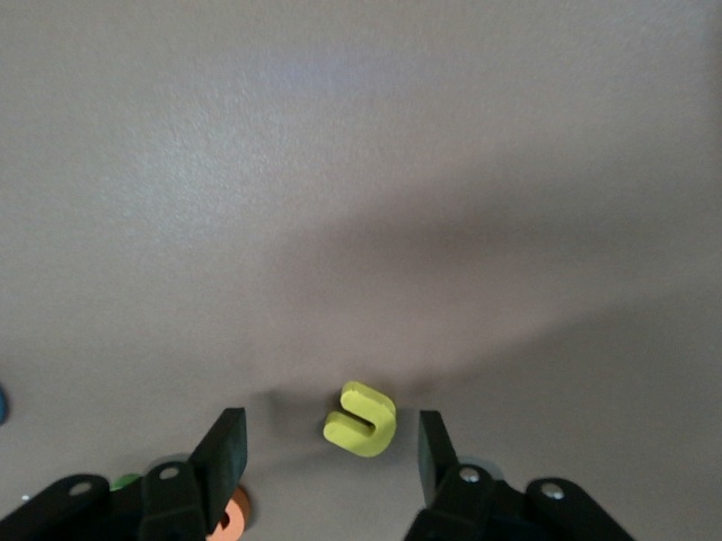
- How far are the surface at x=15, y=238 and the surface at x=600, y=173 from each other?
- About 21.5 cm apart.
- How far are the surface at x=416, y=410 and the surface at x=133, y=285 from each other?
- About 11.8 cm apart.
- How far are the surface at x=472, y=187 and the surface at x=104, y=28 from each other?
- About 13.9 cm apart.
